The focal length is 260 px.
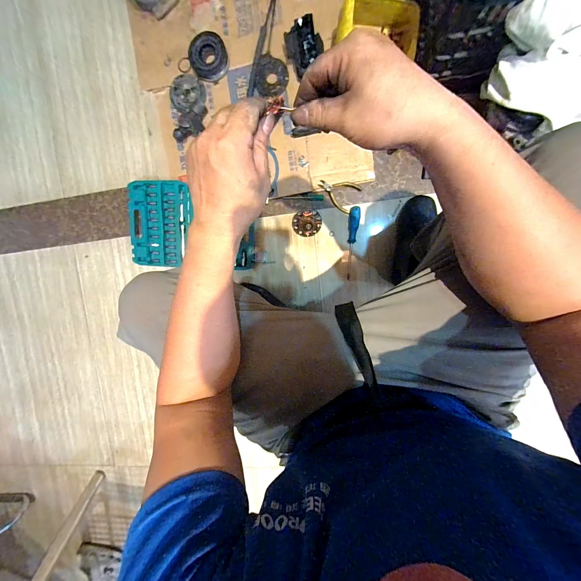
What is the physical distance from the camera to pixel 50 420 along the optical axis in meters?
0.975

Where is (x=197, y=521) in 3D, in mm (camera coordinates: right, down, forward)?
(-74, 184, 208)

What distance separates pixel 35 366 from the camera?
961 mm

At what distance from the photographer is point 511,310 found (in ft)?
0.840

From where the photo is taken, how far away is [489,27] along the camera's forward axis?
1.589ft

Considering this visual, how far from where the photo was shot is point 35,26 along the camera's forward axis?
84.5 centimetres

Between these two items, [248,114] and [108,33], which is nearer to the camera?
[248,114]

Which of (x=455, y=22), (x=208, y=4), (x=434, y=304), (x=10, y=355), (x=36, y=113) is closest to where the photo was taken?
(x=434, y=304)

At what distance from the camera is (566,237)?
20.9 cm

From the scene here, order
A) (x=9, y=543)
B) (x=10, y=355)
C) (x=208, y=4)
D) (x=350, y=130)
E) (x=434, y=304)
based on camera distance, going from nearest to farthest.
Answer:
(x=350, y=130)
(x=434, y=304)
(x=208, y=4)
(x=10, y=355)
(x=9, y=543)

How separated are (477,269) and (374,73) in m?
0.198

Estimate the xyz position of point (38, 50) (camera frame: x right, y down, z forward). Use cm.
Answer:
(-81.6, -77.8, 84.9)

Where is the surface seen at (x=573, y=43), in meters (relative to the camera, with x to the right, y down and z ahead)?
(0.482, -0.421, 0.446)

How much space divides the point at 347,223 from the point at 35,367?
1.210 meters

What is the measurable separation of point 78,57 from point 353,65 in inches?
43.85

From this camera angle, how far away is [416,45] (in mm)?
597

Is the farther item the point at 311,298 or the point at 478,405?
the point at 311,298

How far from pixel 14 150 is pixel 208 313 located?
116.3cm

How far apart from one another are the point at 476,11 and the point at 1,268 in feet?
4.901

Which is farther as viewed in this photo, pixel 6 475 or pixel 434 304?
pixel 6 475

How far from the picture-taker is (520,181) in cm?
20.6

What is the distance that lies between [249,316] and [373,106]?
287 millimetres

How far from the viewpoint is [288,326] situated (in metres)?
0.397
